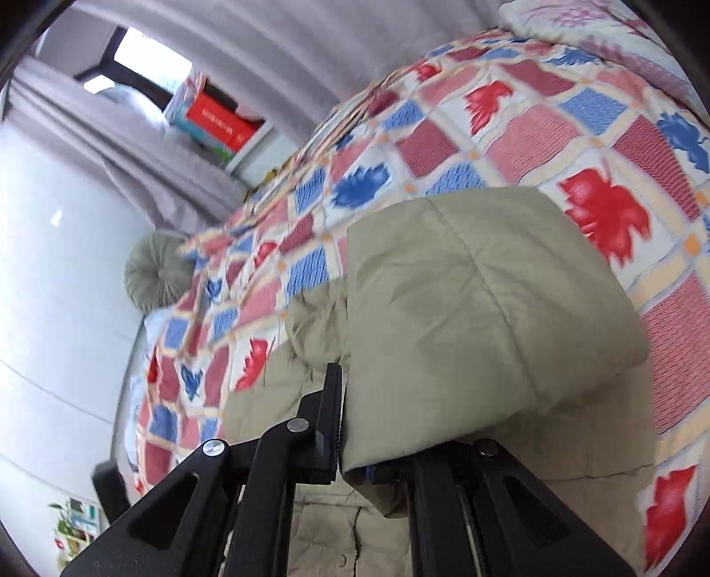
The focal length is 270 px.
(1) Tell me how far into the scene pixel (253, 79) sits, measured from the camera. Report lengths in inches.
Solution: 23.9 inches
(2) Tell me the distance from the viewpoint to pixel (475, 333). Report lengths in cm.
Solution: 8.0 centimetres
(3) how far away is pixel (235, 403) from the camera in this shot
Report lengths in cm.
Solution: 41.9 centimetres
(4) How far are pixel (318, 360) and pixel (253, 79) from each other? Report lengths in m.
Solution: 0.864 metres
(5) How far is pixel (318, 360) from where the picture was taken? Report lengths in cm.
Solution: 33.9 centimetres
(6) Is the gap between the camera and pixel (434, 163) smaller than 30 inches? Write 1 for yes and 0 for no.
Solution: 1
